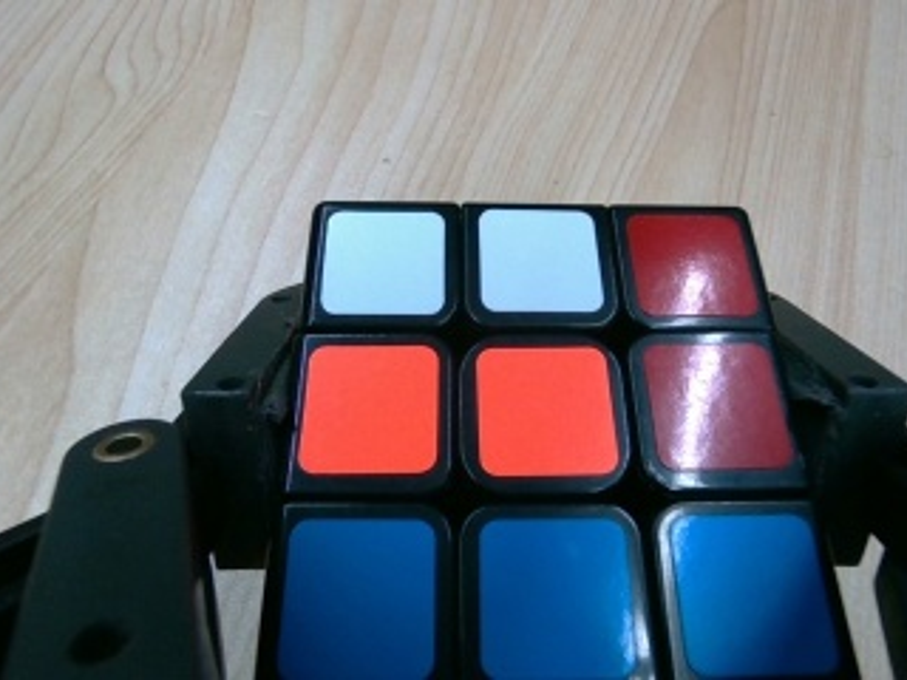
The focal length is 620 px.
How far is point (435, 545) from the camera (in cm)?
6.6
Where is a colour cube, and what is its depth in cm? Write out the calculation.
Location: (545, 525)
Edges: (293, 440), (792, 440)
Size in pixels = 792 - 293 = 499 px
Actual size ≈ 5.8 cm
Depth = focal length * actual size / size in pixels = 620 * 5.8 / 499 = 7.2 cm
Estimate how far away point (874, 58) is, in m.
0.172
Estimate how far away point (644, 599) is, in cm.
6.3
